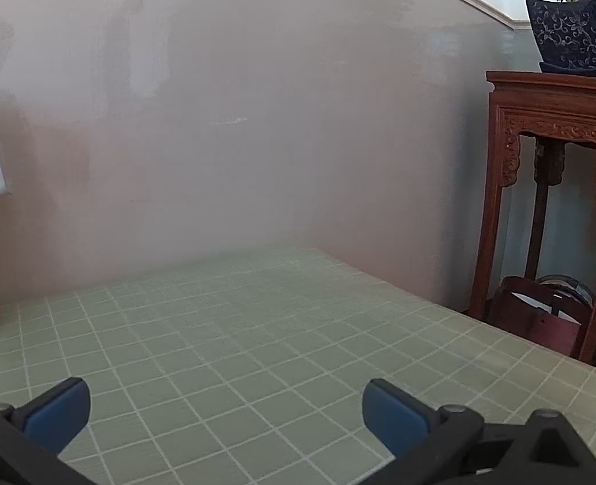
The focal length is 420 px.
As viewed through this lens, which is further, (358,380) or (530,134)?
(530,134)

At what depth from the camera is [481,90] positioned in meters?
0.95

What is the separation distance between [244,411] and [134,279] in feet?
0.95

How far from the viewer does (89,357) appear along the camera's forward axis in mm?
327

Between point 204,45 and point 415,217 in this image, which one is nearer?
point 204,45

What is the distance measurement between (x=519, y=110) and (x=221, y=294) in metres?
0.63

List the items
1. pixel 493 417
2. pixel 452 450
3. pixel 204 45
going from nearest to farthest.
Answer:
pixel 452 450 → pixel 493 417 → pixel 204 45

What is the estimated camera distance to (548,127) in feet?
2.17

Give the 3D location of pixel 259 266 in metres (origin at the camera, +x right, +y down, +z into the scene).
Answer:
(-0.051, 0.032, 0.575)

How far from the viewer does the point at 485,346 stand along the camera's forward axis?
36.8 centimetres

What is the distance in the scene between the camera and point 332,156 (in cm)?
69.7

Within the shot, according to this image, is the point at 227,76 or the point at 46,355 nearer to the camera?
the point at 46,355

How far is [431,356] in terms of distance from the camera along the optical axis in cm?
35.1

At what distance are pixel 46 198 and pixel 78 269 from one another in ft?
0.33

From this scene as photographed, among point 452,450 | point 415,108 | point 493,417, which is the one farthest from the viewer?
point 415,108

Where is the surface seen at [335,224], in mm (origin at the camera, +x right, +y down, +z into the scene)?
(64, -30, 727)

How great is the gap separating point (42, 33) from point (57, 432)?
19.57 inches

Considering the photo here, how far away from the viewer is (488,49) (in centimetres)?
95.0

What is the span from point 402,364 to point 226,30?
48.2cm

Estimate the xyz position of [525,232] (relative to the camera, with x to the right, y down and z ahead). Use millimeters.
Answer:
(638, -39, 1078)

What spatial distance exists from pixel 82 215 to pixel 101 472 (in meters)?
0.35

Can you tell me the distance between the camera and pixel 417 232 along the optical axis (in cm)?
86.9

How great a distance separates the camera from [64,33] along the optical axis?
1.380 feet
